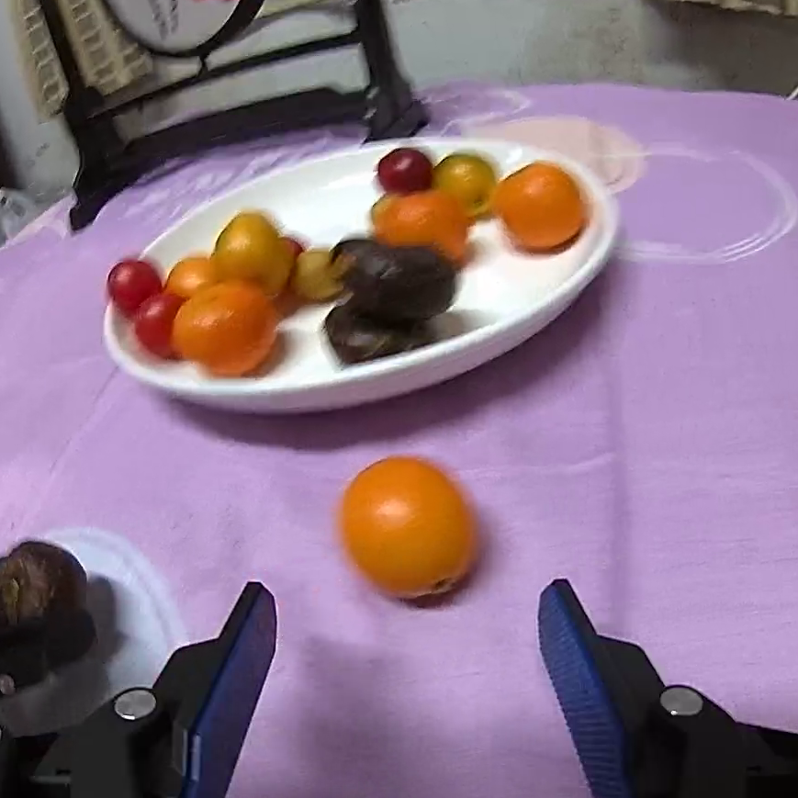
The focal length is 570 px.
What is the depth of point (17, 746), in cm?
6.3
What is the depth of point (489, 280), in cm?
25.3
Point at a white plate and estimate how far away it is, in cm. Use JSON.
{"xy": [337, 187], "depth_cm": 34.6}
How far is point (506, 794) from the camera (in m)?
0.117
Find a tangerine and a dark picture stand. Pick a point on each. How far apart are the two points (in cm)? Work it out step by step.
Tangerine: at (409, 528), depth ≈ 14.2 cm
Dark picture stand: at (388, 109), depth ≈ 40.1 cm
Difference across the image ≈ 29.9 cm
Depth difference = 40.1 - 14.2 = 25.9 cm
Total distance = sqrt(difference across the image^2 + depth difference^2) = sqrt(29.9^2 + 25.9^2) = 39.6 cm
